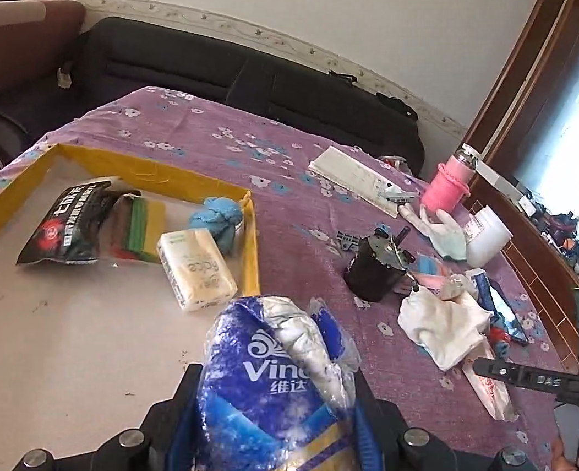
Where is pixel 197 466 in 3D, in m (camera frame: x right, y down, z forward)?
(-0.026, 0.065, 0.078)

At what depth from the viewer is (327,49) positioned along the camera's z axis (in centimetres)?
163.3

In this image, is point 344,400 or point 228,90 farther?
point 228,90

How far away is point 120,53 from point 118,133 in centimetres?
122.9

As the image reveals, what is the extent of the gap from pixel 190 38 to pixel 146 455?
68.57 inches

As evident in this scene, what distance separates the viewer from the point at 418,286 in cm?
36.4

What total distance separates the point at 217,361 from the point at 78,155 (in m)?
0.326

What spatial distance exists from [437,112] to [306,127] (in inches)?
35.27

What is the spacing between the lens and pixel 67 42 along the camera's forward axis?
1229mm

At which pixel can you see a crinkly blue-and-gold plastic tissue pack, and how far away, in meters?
(276,410), 0.084 meters

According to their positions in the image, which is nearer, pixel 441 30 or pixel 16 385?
pixel 16 385

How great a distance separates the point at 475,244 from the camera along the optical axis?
0.576 meters

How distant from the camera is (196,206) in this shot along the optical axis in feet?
1.194

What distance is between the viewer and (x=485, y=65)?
5.445 ft

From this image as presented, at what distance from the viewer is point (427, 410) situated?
0.268m

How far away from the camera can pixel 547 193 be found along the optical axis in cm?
137.2

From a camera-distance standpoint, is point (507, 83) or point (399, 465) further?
point (507, 83)

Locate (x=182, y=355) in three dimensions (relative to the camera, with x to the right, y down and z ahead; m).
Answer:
(-0.075, 0.082, 0.217)
